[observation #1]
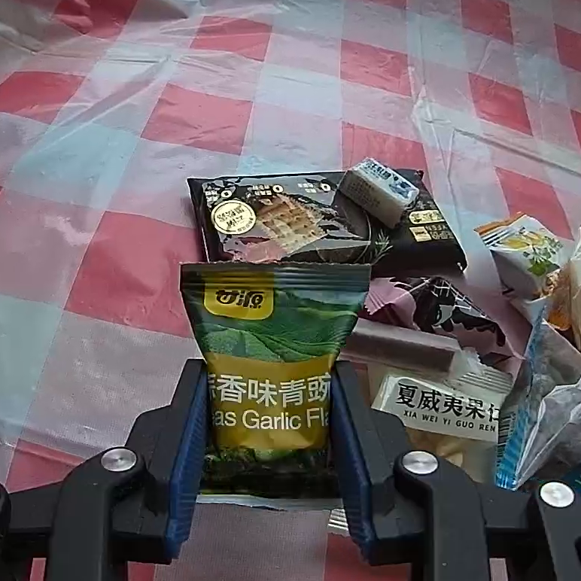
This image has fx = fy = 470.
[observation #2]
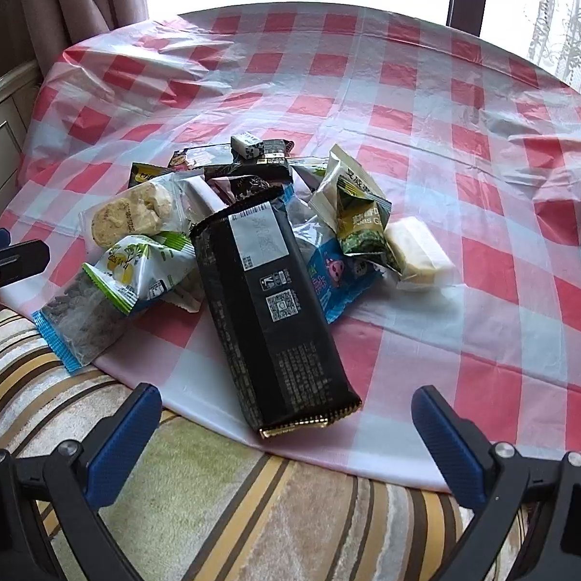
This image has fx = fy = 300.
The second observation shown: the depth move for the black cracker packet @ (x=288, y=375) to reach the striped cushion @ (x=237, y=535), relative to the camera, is closer
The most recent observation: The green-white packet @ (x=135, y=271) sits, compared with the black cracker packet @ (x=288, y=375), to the left in the photo.
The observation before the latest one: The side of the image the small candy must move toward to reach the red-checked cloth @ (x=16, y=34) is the left.
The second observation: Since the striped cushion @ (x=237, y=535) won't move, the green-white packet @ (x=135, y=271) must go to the right in the image to meet it.
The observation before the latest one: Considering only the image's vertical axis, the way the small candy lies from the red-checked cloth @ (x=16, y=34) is down.
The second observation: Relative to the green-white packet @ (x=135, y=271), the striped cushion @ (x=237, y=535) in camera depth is closer.
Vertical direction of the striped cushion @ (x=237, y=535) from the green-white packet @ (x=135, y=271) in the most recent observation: down
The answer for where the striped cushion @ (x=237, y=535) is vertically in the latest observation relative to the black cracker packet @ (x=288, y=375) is down.
